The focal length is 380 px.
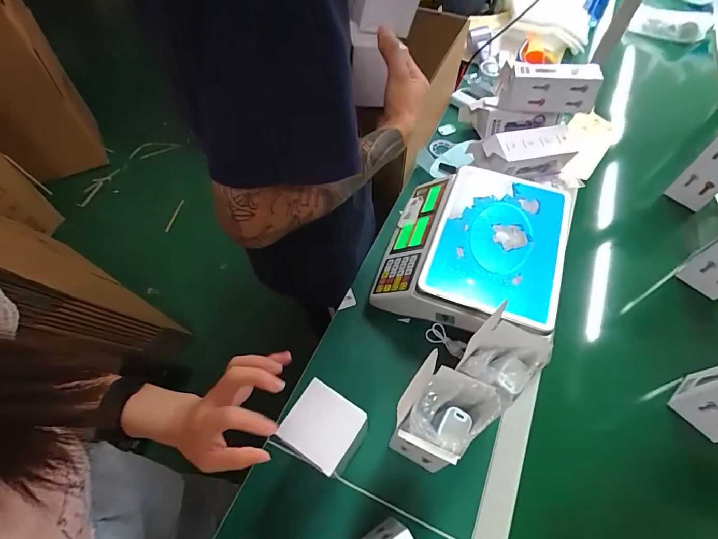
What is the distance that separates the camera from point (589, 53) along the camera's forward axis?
102.2 centimetres

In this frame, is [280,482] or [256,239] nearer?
[256,239]

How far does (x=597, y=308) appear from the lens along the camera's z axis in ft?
4.630

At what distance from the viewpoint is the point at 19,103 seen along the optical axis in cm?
136.4

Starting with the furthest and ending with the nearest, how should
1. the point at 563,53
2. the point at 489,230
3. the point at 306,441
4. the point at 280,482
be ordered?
1. the point at 563,53
2. the point at 489,230
3. the point at 280,482
4. the point at 306,441

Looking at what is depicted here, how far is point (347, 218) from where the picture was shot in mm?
595

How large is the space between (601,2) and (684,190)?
71.0 centimetres

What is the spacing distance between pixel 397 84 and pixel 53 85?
1.548m

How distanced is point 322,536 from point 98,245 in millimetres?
1592

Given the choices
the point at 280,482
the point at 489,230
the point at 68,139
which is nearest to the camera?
the point at 280,482

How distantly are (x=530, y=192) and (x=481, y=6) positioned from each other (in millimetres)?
1114

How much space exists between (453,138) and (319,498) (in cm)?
78.9

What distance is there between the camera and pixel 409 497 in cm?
49.7

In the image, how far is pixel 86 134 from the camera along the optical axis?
152.5 centimetres

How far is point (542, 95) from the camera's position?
0.760 metres

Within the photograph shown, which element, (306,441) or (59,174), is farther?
(59,174)

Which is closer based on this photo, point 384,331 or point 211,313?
point 384,331

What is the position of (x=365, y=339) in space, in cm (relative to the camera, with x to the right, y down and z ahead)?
(1.1, 11.8, 63.3)

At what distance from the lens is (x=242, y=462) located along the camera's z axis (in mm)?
321

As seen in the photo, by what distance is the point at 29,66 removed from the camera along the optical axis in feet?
4.278

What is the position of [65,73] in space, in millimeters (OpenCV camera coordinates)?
(-1234, -821, 1574)

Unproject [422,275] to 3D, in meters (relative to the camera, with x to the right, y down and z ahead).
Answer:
(0.095, 0.010, 0.556)
